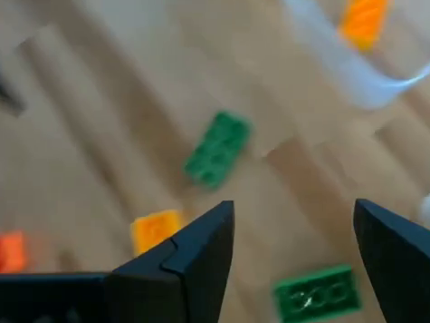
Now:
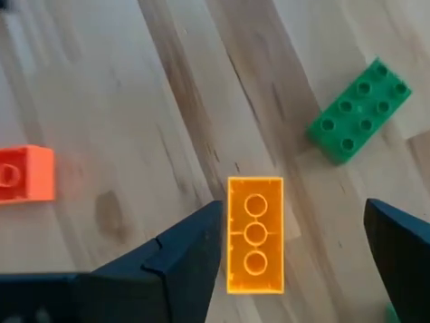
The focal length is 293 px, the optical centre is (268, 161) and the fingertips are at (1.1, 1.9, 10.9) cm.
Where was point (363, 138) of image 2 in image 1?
[227, 165]
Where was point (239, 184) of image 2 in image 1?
[143, 223]
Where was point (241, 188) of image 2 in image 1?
[144, 226]
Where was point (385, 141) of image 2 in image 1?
[248, 161]
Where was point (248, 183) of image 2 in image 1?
[148, 221]
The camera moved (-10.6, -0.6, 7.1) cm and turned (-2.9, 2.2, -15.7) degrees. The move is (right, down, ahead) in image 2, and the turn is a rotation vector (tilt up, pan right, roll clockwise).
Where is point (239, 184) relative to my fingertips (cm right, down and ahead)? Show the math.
Match in image 1: (143, 223)
Lens distortion: small
With the camera's turn undone = (143, 223) rotated by (2.9, -2.2, 15.7) degrees = (120, 171)
Parallax in x = 120 - 239 = -119 px
Pixels from centre = 120 - 268 = -148 px
Depth = (focal length · move right - pixels from centre · move ahead) / parallax = (293 · (-10.6) - (-148) · 7.1) / (-119) = (-3105.8 - (-1050.8)) / (-119) = -2055 / (-119) = 17.3 cm
Right of the camera = (x - centre x) · depth / focal length = (239 - 268) · 17.3 / 293 = -1.7 cm
Down from the camera = (y - centre y) · depth / focal length = (184 - 161) · 17.3 / 293 = 1.4 cm
Offset = (right, down, depth) - fingertips = (-1.7, 1.4, 17.3) - (1.1, 1.9, 10.9) = (-2.8, -0.5, 6.4) cm
Is that point where the fingertips would close? no
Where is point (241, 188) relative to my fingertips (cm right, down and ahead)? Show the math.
Match in image 1: (144, 226)
Lens distortion: small
With the camera's turn undone = (144, 226) rotated by (2.9, -2.2, 15.7) degrees = (120, 174)
Parallax in x = 120 - 241 = -121 px
Pixels from centre = 120 - 268 = -148 px
Depth = (focal length · move right - pixels from centre · move ahead) / parallax = (293 · (-10.6) - (-148) · 7.1) / (-121) = (-3105.8 - (-1050.8)) / (-121) = -2055 / (-121) = 17.0 cm
Right of the camera = (x - centre x) · depth / focal length = (241 - 268) · 17.0 / 293 = -1.6 cm
Down from the camera = (y - centre y) · depth / focal length = (188 - 161) · 17.0 / 293 = 1.6 cm
Offset = (right, down, depth) - fingertips = (-1.6, 1.6, 17.0) - (1.1, 1.9, 10.9) = (-2.7, -0.3, 6.1) cm
Is that point where the fingertips would close? no
